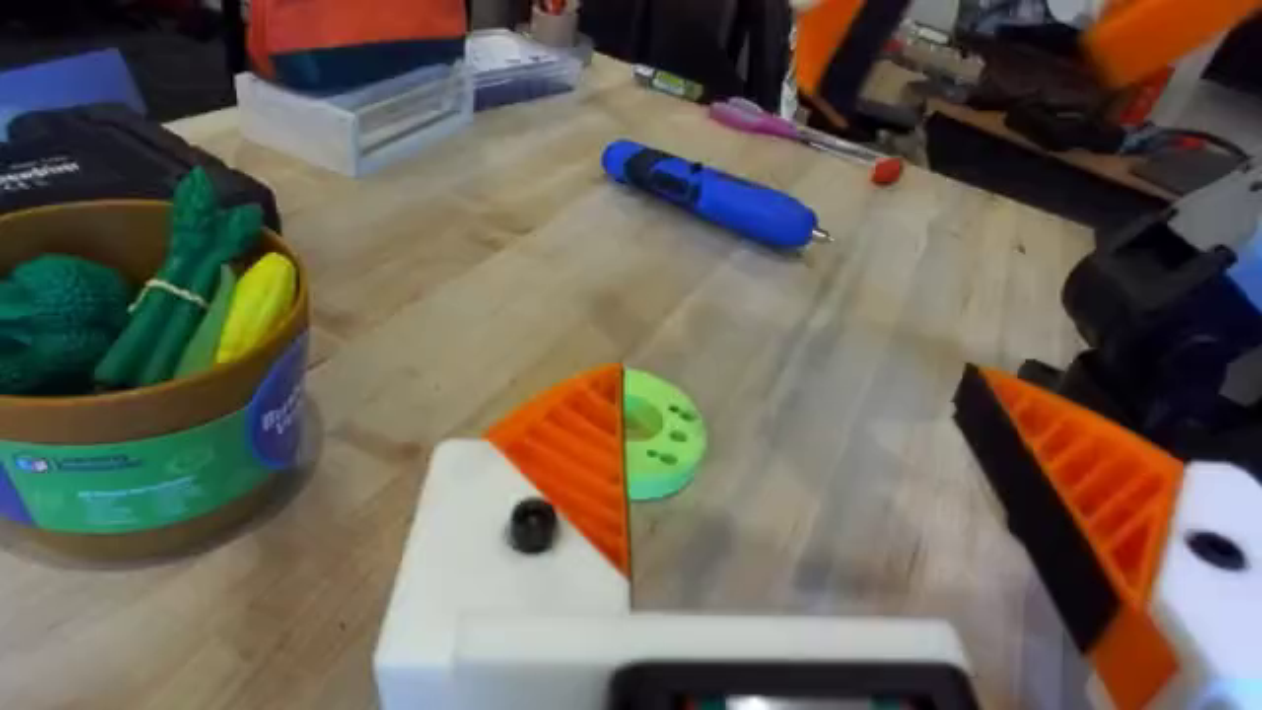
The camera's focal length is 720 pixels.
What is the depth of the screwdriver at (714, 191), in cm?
62.5
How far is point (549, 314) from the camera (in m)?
0.488
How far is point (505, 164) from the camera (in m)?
0.662
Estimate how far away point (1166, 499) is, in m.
0.150
